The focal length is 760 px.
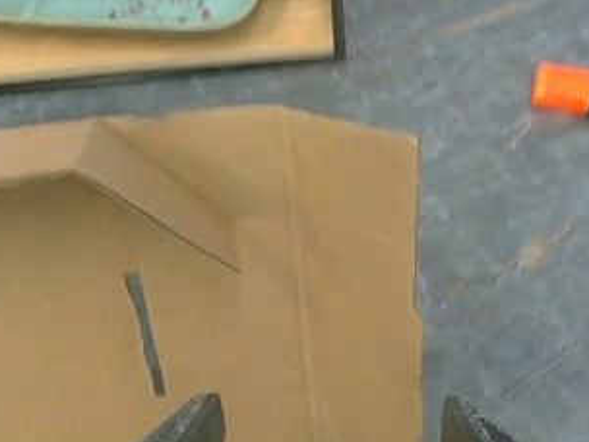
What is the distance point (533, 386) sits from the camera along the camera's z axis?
353mm

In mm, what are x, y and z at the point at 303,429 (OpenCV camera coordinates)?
(4, 89, 317)

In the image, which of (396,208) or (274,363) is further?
(274,363)

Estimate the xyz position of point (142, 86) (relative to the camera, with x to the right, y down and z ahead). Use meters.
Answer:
(-0.094, -0.082, 0.491)

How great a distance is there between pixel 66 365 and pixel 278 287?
3.72 inches

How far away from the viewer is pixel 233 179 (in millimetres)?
271

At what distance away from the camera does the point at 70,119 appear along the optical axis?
482 mm

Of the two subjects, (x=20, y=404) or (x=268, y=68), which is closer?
(x=20, y=404)

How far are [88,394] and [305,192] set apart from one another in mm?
131

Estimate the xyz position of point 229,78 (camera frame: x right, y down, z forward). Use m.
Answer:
(-0.039, -0.087, 0.486)

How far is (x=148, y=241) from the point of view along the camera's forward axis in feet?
0.949

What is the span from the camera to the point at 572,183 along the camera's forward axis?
41.6 centimetres

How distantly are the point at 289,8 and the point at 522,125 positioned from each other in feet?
0.534

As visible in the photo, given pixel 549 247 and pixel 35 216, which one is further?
pixel 549 247

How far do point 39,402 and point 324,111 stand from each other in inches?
9.43

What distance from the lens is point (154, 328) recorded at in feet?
0.991

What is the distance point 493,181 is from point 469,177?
0.043ft

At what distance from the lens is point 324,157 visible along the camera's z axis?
0.838ft

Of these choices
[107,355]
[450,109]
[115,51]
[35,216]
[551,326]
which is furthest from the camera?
[115,51]

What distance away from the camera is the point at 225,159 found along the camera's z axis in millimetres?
269

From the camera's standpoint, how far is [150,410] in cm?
31.5

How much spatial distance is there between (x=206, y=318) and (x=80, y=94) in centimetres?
24.5

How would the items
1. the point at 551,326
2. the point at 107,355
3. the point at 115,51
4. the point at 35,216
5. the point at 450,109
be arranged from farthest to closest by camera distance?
the point at 115,51 → the point at 450,109 → the point at 551,326 → the point at 107,355 → the point at 35,216
